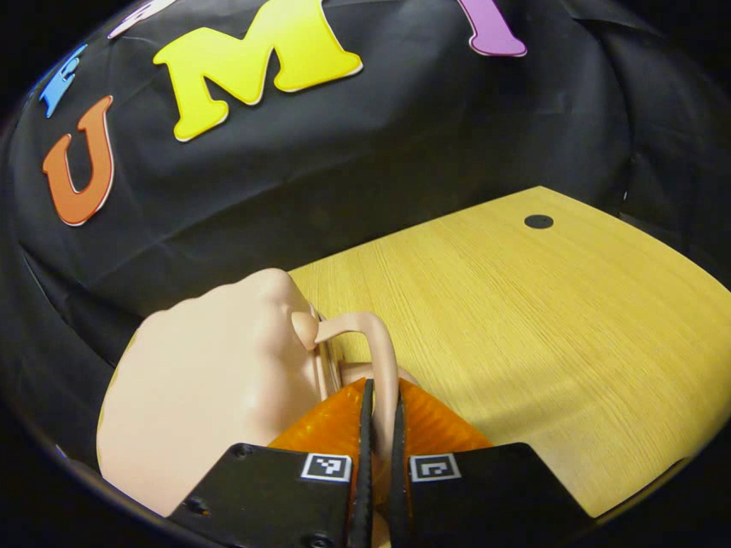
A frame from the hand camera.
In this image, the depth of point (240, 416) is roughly 10.2 cm.
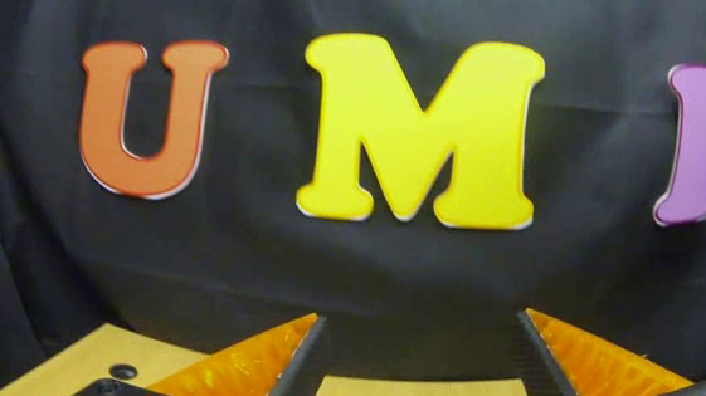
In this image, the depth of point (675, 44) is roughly 42.6 cm.
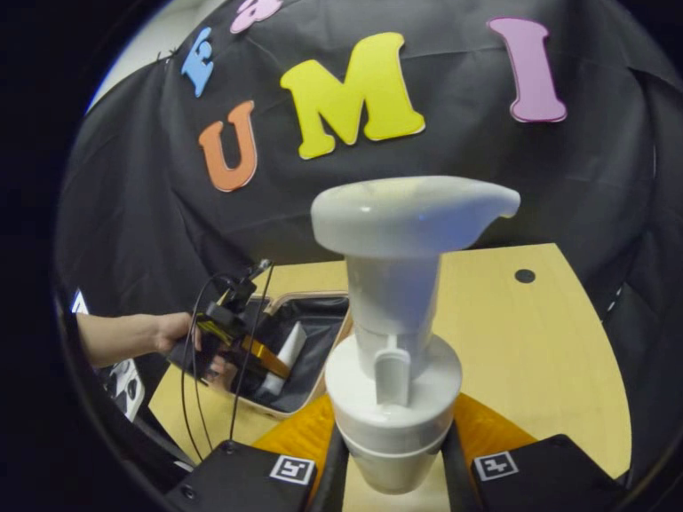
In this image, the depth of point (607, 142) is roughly 45.5 cm.
